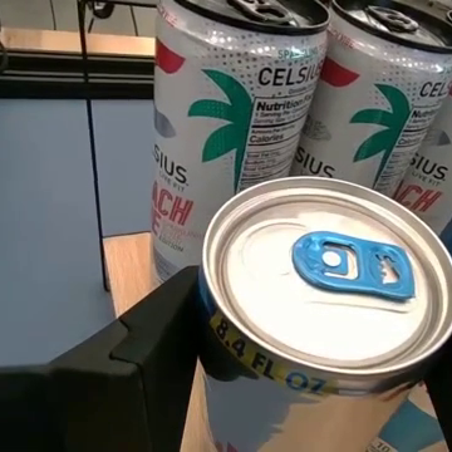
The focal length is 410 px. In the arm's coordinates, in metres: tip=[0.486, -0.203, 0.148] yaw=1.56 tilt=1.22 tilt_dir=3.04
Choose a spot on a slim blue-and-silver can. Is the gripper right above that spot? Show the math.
Slim blue-and-silver can: pixel (327, 308)
Spot straight below the gripper: (312, 297)
Error right in the image ≈ -0.006 m, ignoring height (the point only appears right of the landing spot because of the viewpoint)
Error up in the image ≈ -0.022 m
Image right, in the arm's axes = (cos(yaw), sin(yaw)) = (cos(1.56), sin(1.56)) = (0.011, 1.000)
Image up, in the arm's axes = (-sin(yaw), cos(yaw)) = (-1.000, 0.011)
Move = error right × image right + error up × image up = -0.006 × (0.011, 1.000) + (-0.022) × (-1.000, 0.011) = (0.022, -0.006) m
Goal = tip + move = (0.486, -0.203) + (0.022, -0.006) = (0.508, -0.209) m
Length of the move = √(0.022² + (-0.006)²) = 0.023 m
Lined up (within 0.02 m)? 0.023 ≥ 0.02, so no
